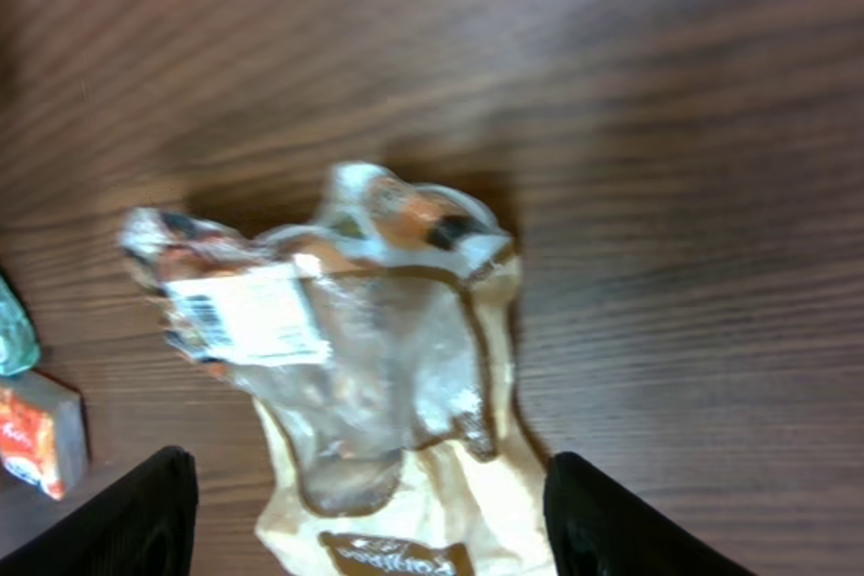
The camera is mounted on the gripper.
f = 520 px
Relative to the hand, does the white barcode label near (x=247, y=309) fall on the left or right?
left

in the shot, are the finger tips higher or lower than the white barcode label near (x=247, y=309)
lower

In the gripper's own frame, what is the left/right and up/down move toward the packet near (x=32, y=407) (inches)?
7.9 inches left and 4.5 inches down

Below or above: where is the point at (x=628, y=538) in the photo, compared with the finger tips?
below

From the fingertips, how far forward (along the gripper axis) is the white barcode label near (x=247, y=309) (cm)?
8.6 centimetres

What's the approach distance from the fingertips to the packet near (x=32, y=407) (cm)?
16.4 centimetres

